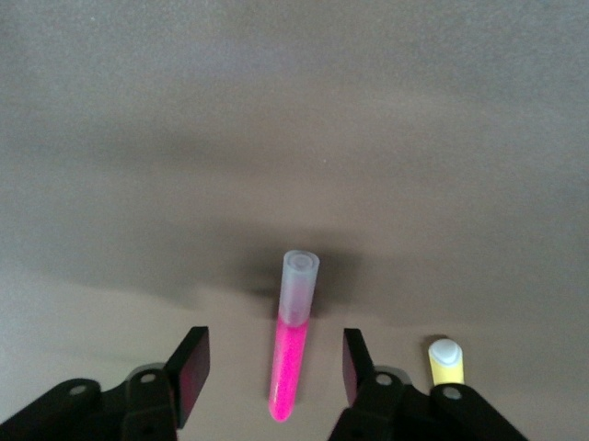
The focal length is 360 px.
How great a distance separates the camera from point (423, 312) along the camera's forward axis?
6.80 inches

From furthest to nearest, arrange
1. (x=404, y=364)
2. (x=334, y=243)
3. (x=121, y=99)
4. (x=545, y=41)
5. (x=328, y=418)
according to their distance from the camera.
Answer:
(x=328, y=418), (x=404, y=364), (x=334, y=243), (x=121, y=99), (x=545, y=41)

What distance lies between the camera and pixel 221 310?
0.186 m

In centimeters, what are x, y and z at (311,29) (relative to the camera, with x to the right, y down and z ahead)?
(0.4, -5.9, 10.8)

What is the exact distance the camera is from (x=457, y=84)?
112 millimetres

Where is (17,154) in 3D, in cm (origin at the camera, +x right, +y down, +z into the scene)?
(-11.4, -2.8, 14.4)

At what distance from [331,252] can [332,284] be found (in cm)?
2.0

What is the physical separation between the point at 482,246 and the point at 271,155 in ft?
0.308

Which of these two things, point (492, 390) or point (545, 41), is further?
point (492, 390)

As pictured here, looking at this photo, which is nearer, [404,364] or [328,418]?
[404,364]

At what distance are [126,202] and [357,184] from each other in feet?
0.321

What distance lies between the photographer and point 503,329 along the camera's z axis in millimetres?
174

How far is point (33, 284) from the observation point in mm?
189

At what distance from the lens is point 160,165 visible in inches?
5.52

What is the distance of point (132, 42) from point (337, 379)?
7.74 inches

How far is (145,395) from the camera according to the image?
10.4 centimetres

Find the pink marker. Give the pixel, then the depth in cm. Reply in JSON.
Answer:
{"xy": [287, 367], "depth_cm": 19.3}

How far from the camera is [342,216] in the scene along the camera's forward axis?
146 millimetres
